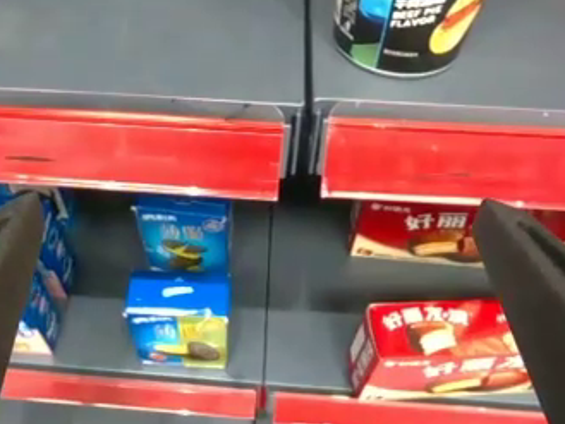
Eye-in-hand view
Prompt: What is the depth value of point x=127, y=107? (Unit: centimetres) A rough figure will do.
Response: roughly 27 cm

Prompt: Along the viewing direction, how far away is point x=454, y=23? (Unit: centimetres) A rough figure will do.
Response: roughly 28 cm

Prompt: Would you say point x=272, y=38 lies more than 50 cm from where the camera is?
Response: no

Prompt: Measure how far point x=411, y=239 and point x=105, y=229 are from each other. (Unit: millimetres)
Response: roughly 385 mm

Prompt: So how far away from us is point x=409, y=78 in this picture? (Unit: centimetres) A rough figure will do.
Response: roughly 30 cm

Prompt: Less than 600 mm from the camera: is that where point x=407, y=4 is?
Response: yes

